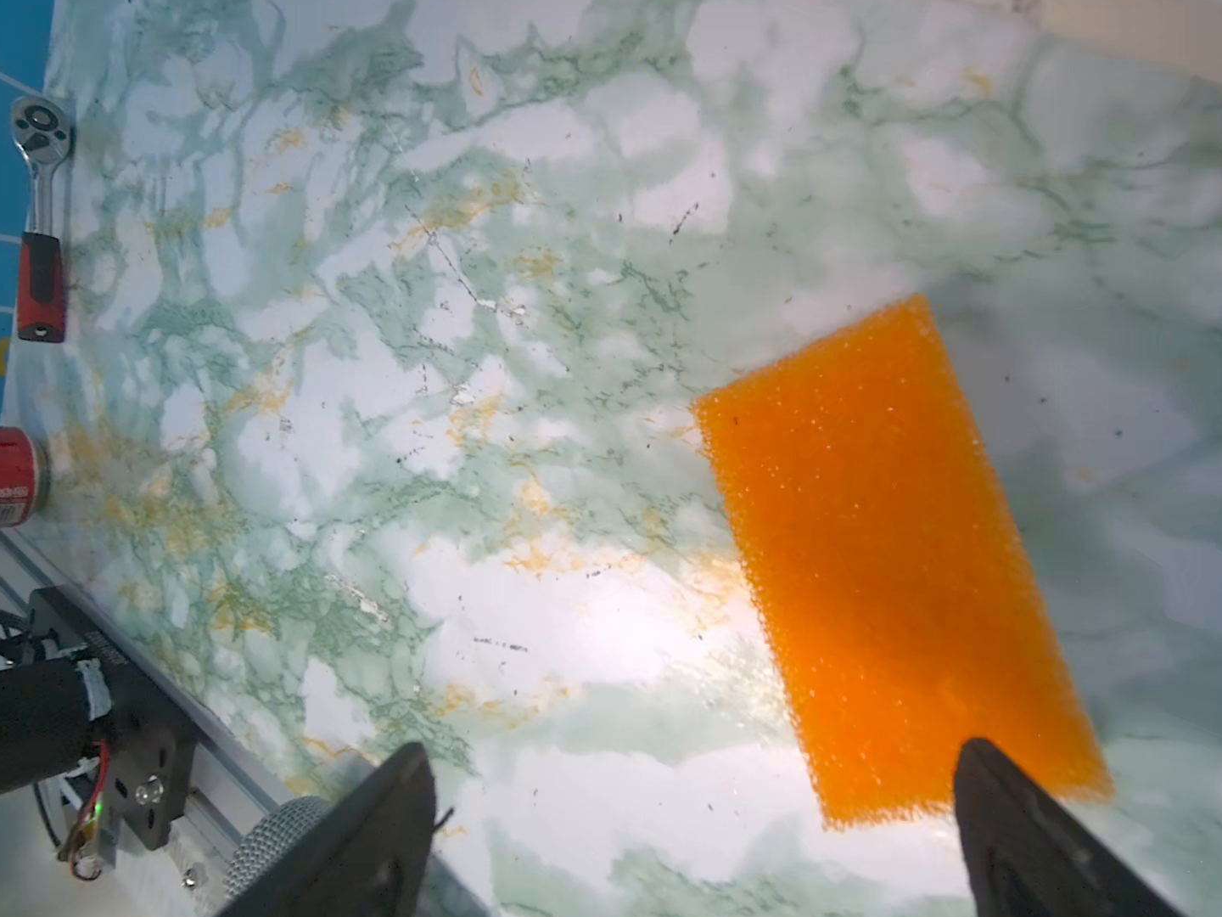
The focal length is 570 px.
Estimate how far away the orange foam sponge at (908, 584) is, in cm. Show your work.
Physical span ≈ 6.5 cm
Edges: (768, 638), (1020, 543)
Apparent span = √((1020 − 768)² + (638 − 543)²) = 269 px
Depth = focal length × physical span / apparent span = 570 × 6.5 / 269 = 13.8 cm
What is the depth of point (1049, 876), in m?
0.068
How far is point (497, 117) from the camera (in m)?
0.228
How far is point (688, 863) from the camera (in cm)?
18.7
